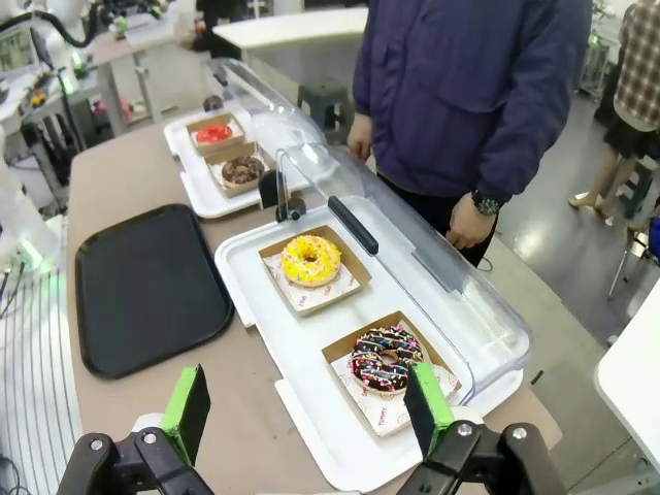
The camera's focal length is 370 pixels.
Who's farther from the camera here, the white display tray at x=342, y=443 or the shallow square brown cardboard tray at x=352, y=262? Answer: The shallow square brown cardboard tray.
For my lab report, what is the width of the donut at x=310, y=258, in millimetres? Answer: 90 millimetres.
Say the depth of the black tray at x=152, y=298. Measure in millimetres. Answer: 573 millimetres.
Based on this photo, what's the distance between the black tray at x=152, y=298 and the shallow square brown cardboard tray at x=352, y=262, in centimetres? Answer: 33.8 centimetres.
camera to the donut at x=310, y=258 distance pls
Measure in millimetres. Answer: 601 millimetres.
